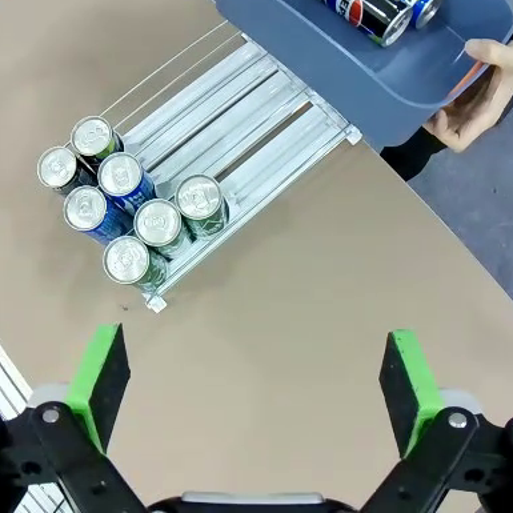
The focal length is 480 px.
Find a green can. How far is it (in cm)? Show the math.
Location: (201, 203)
Endpoints: (184, 215), (223, 196)
Apparent size = √((223 − 184)² + (215 − 196)²) = 43 px
Real size ≈ 4.6 cm
Depth = focal length × real size / apparent size = 480 × 4.6 / 43 = 51.3 cm
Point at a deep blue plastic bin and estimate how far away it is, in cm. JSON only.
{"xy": [332, 52], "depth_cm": 38.6}
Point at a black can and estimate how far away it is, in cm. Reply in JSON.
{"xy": [379, 13], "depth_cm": 42.2}
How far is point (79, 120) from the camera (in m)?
0.69
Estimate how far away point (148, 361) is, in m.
0.61
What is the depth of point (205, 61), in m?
0.71
